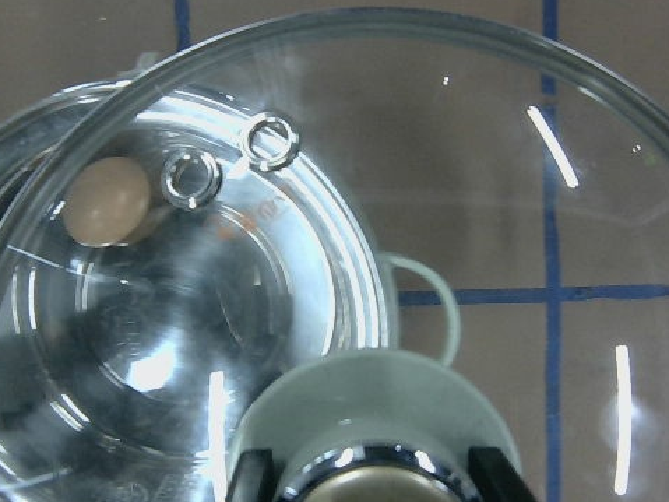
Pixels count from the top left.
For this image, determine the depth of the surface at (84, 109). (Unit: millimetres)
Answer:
311 mm
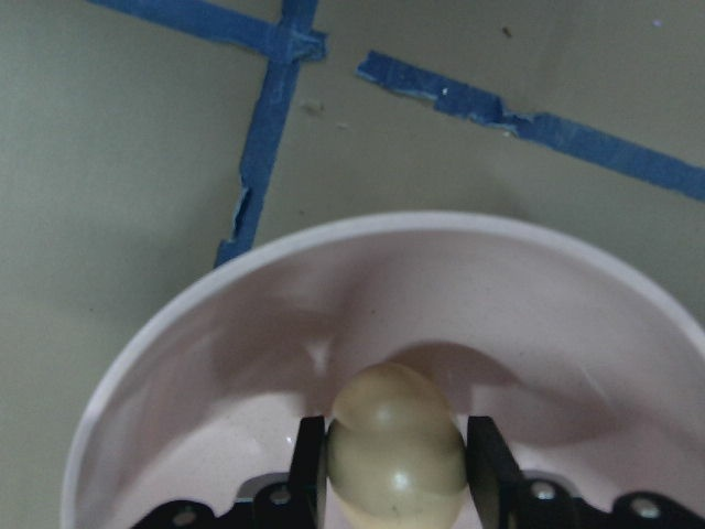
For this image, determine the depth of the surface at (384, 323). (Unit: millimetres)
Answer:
161 mm
